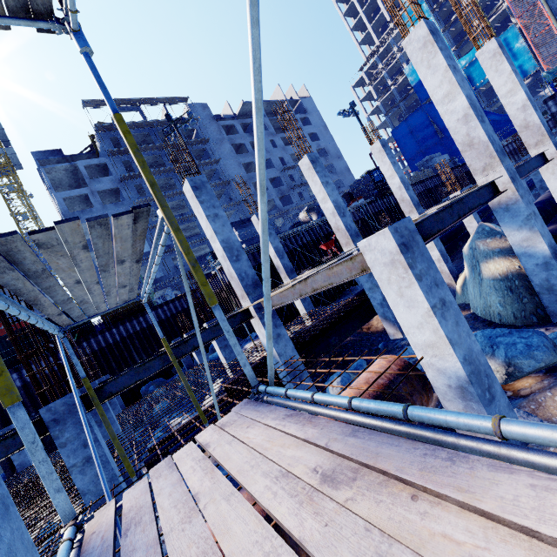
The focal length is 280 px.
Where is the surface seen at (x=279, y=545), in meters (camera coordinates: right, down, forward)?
(0.00, 0.91, 0.95)

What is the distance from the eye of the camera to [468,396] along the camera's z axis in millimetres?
3877

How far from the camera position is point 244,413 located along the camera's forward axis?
2.28m

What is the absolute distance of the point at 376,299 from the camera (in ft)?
35.9

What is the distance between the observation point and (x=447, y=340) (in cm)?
379

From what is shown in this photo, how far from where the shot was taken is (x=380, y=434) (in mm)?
1229

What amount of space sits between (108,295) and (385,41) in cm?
8620

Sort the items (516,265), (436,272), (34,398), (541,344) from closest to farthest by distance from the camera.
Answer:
(436,272)
(541,344)
(516,265)
(34,398)

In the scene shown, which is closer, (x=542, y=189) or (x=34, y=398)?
(x=34, y=398)

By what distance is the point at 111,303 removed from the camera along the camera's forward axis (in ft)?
17.4

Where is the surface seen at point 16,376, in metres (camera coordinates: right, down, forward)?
(-16.92, 6.33, 18.02)

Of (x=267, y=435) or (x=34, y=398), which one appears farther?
(x=34, y=398)

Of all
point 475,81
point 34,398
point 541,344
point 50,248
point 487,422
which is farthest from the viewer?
point 475,81

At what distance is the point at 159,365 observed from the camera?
22.2ft

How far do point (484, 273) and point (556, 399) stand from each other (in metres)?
5.34

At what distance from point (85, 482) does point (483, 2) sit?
253 feet

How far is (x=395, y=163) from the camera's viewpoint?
13.7 meters

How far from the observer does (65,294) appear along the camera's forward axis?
3.63 m

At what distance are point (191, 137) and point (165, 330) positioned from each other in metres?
41.8

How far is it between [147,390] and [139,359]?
2.55 meters

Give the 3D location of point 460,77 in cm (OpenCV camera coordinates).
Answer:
(443, -489, 677)

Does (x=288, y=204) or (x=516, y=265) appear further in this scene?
(x=288, y=204)

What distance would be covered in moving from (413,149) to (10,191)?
75969 mm
